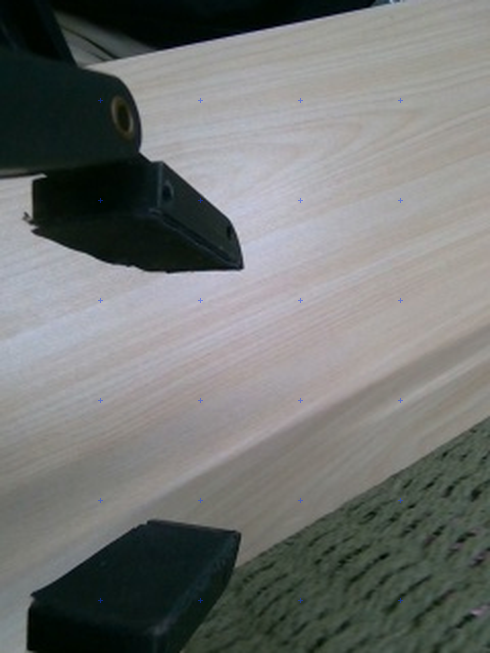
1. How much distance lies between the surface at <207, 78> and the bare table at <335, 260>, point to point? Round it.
11 centimeters.
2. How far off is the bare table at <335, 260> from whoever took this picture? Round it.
23 centimeters.
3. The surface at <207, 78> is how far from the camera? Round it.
23 centimeters.
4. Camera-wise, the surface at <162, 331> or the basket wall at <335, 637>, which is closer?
The basket wall at <335, 637>.
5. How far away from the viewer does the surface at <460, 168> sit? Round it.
27 centimeters.
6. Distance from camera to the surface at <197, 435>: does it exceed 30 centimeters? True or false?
False.
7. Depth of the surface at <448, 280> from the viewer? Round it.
24 centimeters.
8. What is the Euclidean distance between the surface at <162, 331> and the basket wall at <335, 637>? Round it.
13 centimeters.
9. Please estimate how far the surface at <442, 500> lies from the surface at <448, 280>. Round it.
13 centimeters.
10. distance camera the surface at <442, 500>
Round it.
16 centimeters.
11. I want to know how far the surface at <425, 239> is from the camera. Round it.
25 centimeters.
